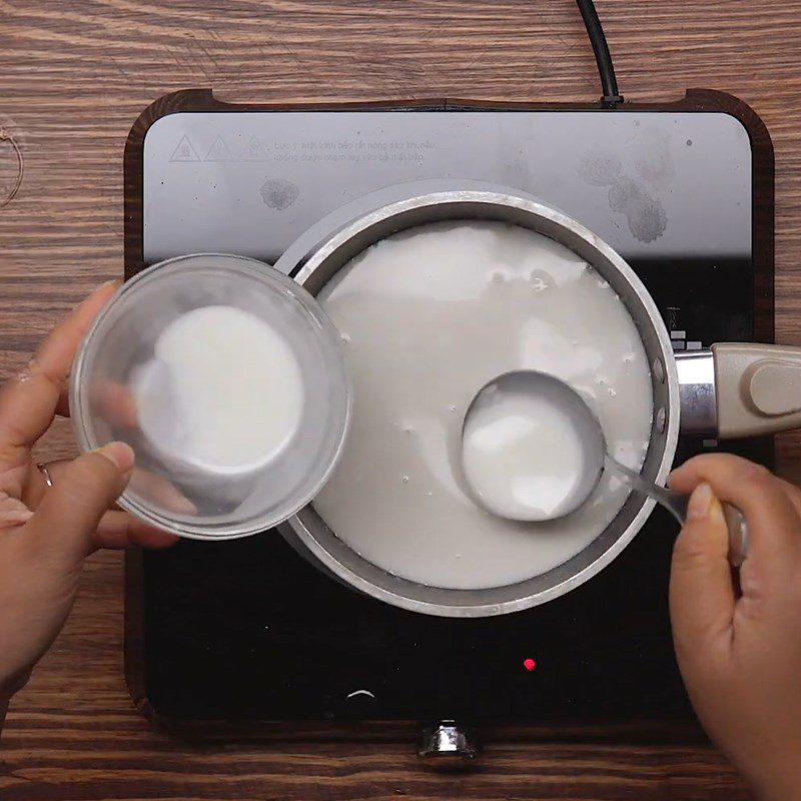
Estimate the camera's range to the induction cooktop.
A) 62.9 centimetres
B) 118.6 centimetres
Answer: A
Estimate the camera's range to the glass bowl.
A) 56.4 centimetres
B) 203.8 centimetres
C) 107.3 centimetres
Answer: A
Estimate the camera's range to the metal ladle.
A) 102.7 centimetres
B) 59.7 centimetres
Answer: B
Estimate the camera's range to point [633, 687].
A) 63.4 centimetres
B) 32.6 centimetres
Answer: A
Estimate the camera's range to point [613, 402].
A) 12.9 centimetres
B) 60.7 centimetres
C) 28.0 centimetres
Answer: B
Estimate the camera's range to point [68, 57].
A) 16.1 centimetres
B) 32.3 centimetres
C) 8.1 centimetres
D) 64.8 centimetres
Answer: D
